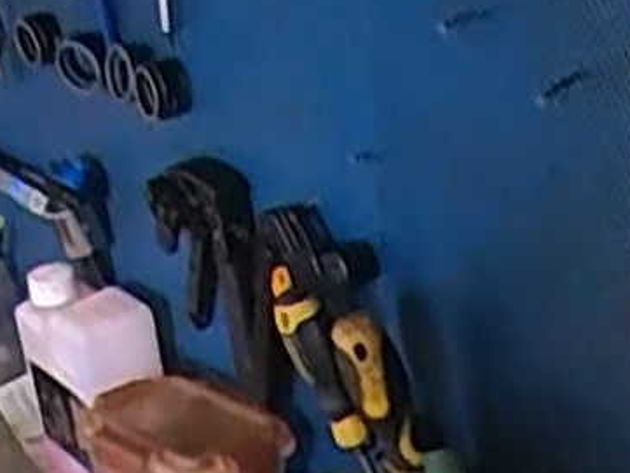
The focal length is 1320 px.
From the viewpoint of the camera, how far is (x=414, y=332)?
0.785 meters

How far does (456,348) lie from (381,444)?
7.1 cm

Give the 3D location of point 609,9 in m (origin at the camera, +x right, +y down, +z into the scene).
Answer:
(0.132, -0.102, 0.599)

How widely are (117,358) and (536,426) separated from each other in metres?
0.363

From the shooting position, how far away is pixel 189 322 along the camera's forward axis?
37.41 inches

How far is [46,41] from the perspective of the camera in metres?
0.993

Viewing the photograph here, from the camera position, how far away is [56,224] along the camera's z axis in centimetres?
101.2

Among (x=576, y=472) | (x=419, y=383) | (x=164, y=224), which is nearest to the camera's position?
(x=576, y=472)

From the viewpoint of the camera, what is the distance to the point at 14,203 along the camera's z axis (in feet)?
3.520

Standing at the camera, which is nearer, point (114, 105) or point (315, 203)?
point (315, 203)

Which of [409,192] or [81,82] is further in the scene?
[81,82]

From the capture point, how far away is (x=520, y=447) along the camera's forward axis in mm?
750

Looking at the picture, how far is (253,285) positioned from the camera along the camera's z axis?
86.0cm

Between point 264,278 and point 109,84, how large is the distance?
0.182m

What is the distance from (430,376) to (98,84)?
0.323m

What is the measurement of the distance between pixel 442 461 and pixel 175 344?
324 millimetres

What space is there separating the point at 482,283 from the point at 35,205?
0.430 meters

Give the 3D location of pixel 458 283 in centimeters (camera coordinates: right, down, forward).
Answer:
(8.1, 2.7, 75.6)

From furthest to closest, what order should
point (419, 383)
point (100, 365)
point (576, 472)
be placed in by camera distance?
point (100, 365)
point (419, 383)
point (576, 472)

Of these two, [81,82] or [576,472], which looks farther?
[81,82]

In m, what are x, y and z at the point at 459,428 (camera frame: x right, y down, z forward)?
(0.084, 0.112, 0.782)

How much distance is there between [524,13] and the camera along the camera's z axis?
64.5cm

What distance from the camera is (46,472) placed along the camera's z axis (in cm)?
110.5
